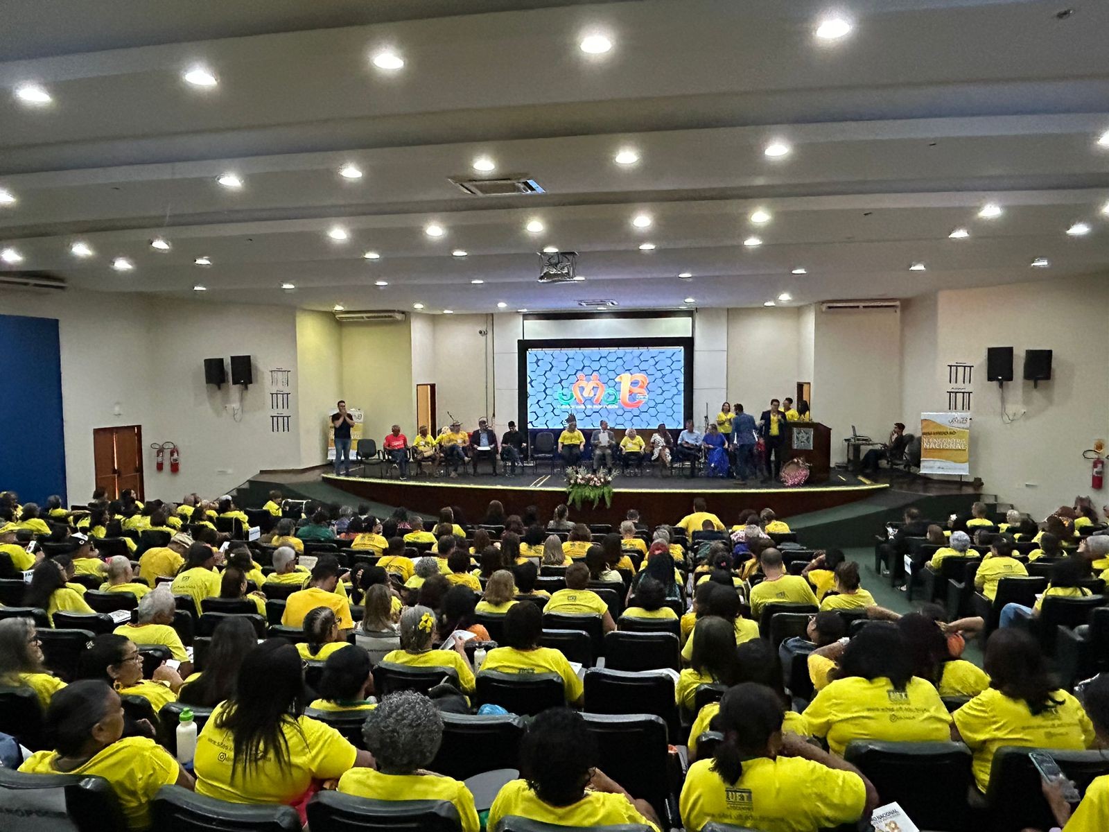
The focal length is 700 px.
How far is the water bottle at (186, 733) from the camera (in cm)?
265.0
